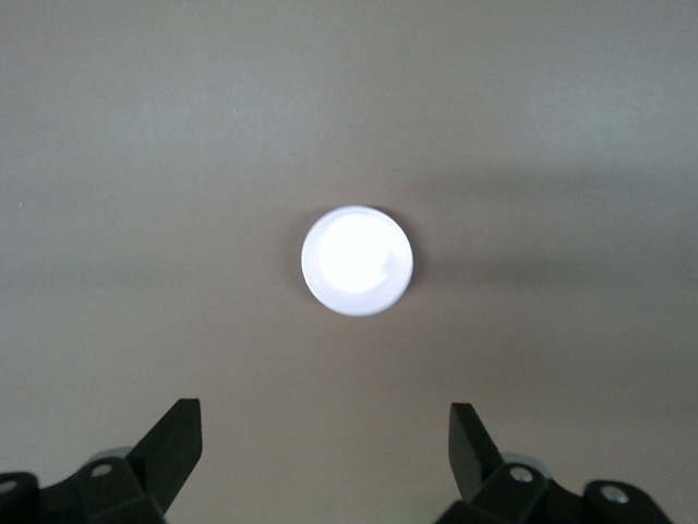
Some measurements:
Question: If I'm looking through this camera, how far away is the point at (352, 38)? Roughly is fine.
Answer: 0.44 metres

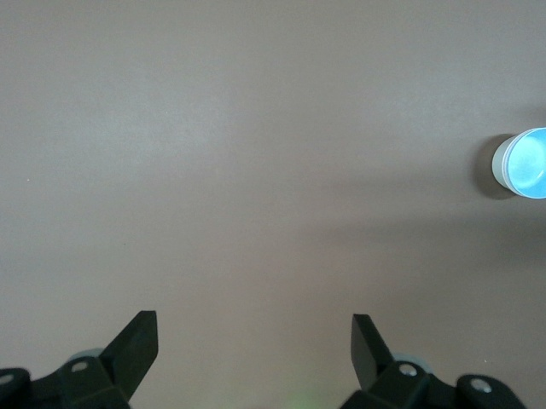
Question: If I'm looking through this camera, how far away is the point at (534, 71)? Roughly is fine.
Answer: 0.58 metres

